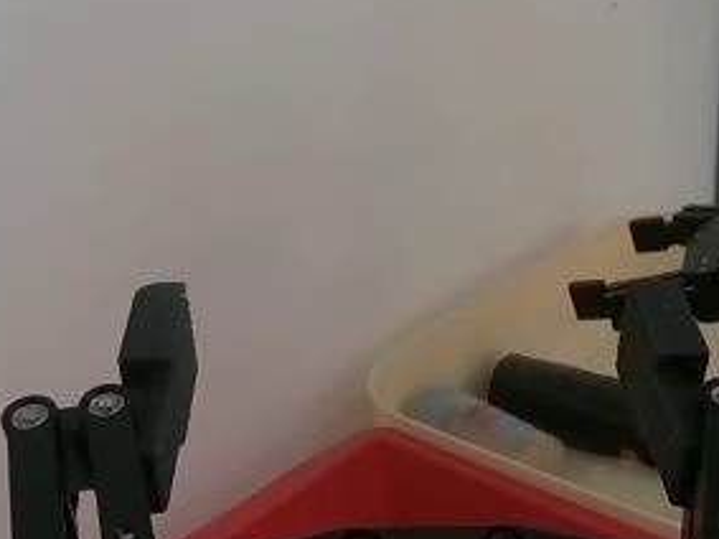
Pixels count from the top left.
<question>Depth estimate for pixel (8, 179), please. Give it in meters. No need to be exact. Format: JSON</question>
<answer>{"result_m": 0.38}</answer>
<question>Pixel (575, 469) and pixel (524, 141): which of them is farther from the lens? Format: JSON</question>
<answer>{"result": "pixel (524, 141)"}</answer>
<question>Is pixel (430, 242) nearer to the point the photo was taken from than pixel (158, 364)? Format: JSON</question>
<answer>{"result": false}</answer>
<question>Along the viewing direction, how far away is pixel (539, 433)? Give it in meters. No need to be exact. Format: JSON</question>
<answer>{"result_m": 0.57}</answer>
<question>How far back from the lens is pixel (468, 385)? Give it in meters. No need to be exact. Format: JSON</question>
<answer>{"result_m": 0.66}</answer>
